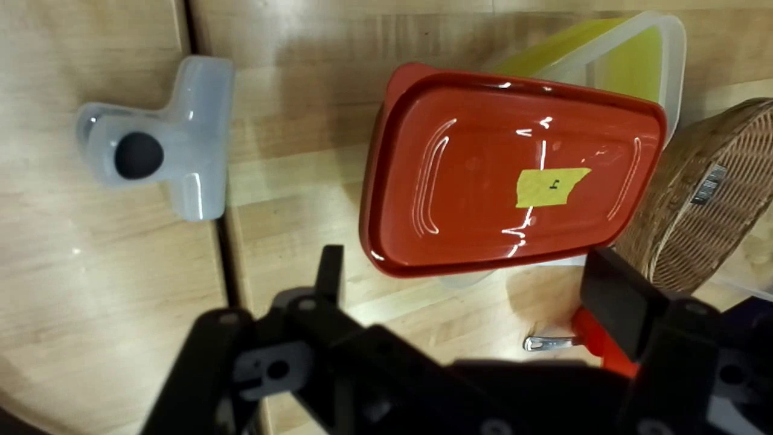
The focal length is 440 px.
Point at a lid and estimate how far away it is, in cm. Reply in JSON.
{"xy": [471, 176], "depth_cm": 24.3}
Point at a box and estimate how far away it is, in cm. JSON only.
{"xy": [634, 63], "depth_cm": 34.0}
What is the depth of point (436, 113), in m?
0.216
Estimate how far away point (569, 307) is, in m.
0.519
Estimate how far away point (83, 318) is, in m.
0.252
